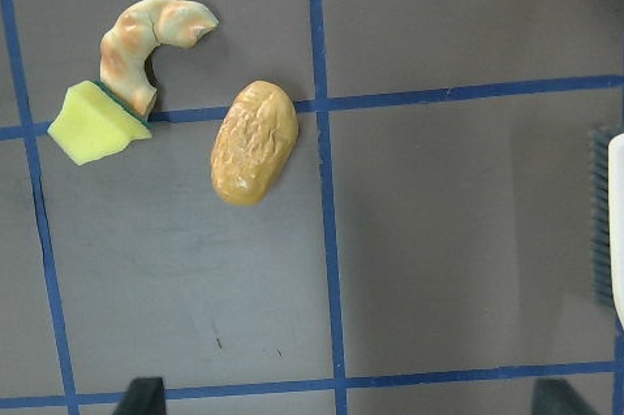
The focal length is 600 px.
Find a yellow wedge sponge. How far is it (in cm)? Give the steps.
Position in the image: (98, 122)
Edges: (62, 104), (121, 152)
Size in pixels = sqrt((121 - 62)^2 + (152 - 104)^2) = 76 px
Physical size ≈ 5.3 cm
Depth = focal length * physical size / size in pixels = 600 * 5.3 / 76 = 41.8 cm
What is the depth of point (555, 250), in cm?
48.9
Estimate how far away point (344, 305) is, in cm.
50.0
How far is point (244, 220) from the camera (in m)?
0.493
